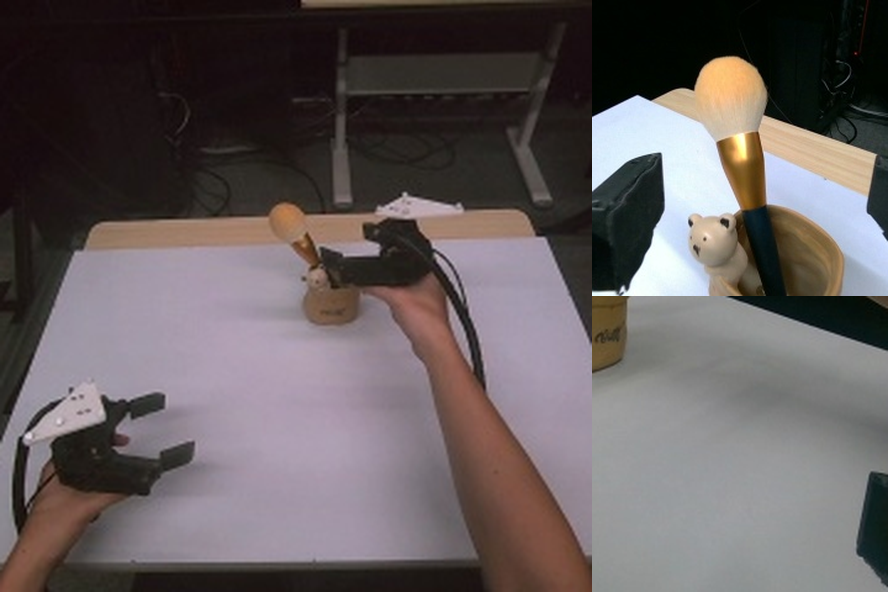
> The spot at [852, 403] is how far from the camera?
I'd say 0.416 meters.
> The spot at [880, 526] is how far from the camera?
I'd say 0.096 meters.
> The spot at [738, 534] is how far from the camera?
I'd say 0.222 meters.
